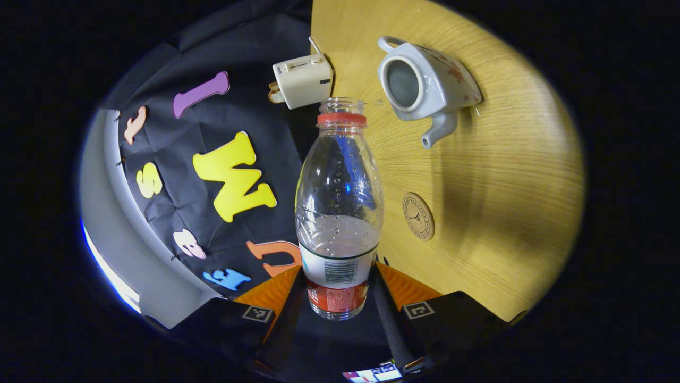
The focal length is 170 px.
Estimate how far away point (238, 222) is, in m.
0.64
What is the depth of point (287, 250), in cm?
68.4
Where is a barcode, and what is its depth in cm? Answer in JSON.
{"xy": [341, 272], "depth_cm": 9.8}
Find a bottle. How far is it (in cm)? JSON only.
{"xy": [338, 196], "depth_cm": 8.9}
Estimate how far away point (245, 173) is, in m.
0.59
